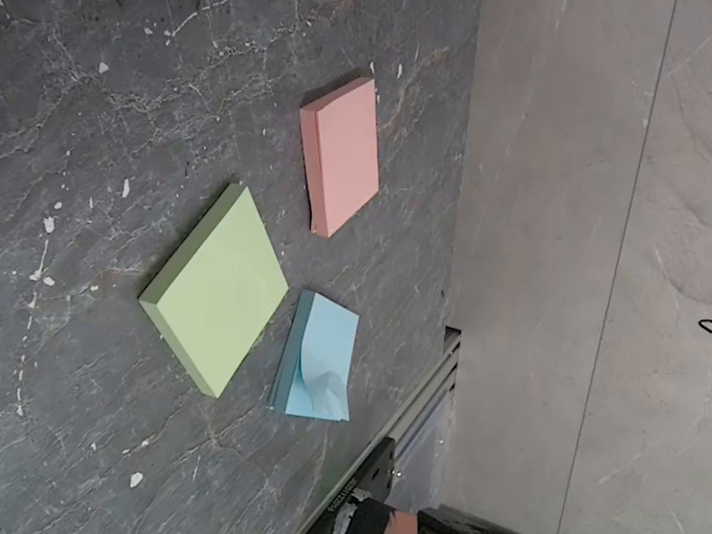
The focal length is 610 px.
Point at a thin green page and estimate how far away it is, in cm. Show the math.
Pixel: (212, 297)
Endpoints: (174, 351), (267, 235)
Span in the image = √((267 − 174)² + (351 − 235)²) = 149 px
True span ≈ 7.9 cm
Depth = focal length × true span / span in the image = 610 × 7.9 / 149 = 32.3 cm
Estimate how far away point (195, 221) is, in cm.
29.5
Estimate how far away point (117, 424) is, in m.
0.28
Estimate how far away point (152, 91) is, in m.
0.25
